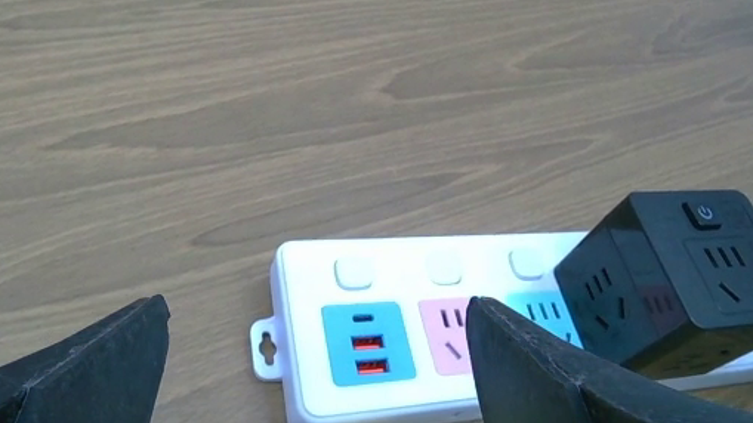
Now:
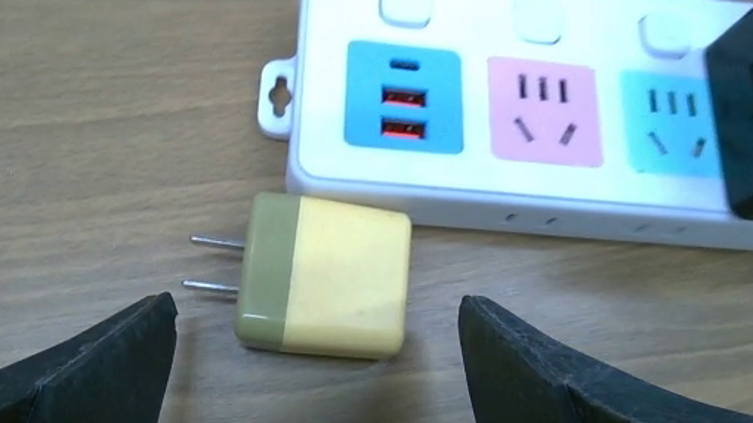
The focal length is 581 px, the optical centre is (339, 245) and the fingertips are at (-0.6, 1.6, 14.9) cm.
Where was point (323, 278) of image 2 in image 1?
out of view
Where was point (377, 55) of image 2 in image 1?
[343, 314]
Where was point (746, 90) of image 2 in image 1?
[587, 300]
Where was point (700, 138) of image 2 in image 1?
[567, 333]
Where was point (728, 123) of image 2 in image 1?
[582, 320]
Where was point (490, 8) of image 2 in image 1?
[408, 264]
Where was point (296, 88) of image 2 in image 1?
[288, 348]
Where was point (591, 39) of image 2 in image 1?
[481, 275]
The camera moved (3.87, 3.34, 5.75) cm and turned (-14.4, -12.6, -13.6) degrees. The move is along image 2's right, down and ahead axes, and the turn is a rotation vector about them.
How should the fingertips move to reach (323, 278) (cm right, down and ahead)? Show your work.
Same point in image 1: out of view, so can't triangulate
Estimated depth ≈ 15.2 cm
Right of the camera = (x − centre x) × depth ÷ focal length = (323 − 339) × 15.2 ÷ 581 = -0.4 cm
Down from the camera = (y − centre y) × depth ÷ focal length = (278 − 245) × 15.2 ÷ 581 = 0.9 cm
From the fingertips = (right, down, depth) − fingertips = (-0.4, 0.9, 15.2) − (-0.6, 1.6, 14.9) = (0.2, -0.7, 0.3) cm
Between the fingers? maybe
